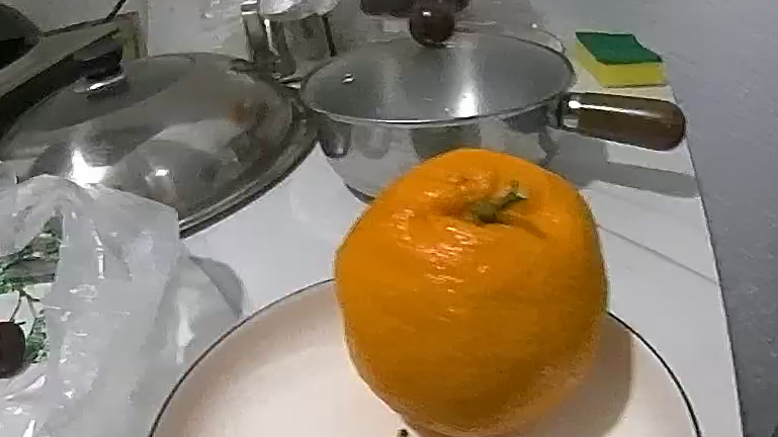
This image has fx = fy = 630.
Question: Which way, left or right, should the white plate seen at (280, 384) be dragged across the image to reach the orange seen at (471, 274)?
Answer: Right.

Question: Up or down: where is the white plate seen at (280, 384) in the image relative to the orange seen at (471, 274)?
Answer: Down.

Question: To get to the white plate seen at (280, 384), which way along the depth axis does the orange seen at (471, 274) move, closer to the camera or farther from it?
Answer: Farther.

